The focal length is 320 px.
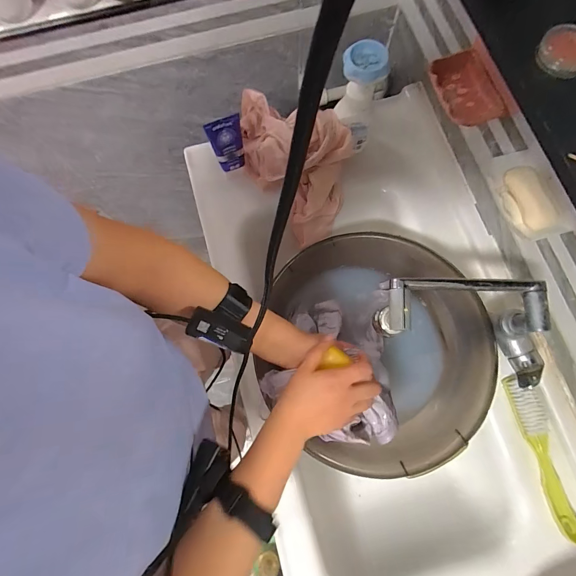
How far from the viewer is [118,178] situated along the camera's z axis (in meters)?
0.92

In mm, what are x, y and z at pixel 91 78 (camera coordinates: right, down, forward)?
(-391, -417, 632)

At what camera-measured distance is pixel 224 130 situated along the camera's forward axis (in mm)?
529

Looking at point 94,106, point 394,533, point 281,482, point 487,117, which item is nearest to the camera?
point 281,482

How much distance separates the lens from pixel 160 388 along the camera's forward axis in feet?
1.00

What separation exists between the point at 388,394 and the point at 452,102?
18.49 inches

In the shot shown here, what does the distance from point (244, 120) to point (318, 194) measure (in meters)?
0.20

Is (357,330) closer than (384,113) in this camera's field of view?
Yes

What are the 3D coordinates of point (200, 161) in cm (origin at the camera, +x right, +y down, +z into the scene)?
(-17.4, -25.2, 63.5)

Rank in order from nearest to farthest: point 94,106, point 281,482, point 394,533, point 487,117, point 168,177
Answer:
point 281,482 → point 487,117 → point 394,533 → point 94,106 → point 168,177

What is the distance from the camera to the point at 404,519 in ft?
1.90

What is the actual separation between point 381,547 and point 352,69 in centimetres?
80.2

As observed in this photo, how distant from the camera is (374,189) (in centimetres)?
64.2

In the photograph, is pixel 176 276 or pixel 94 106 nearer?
pixel 176 276

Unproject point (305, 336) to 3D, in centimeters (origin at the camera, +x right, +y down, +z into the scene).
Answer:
(2.4, 6.6, 43.2)

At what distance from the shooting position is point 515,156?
0.45m

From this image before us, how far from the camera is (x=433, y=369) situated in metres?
0.59

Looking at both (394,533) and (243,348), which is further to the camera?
(394,533)

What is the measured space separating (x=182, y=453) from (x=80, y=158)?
32.21 inches

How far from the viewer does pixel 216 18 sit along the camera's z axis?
0.61 meters

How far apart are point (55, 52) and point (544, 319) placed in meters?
0.90

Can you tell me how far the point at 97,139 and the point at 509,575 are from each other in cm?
116.6

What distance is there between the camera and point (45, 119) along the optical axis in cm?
69.1
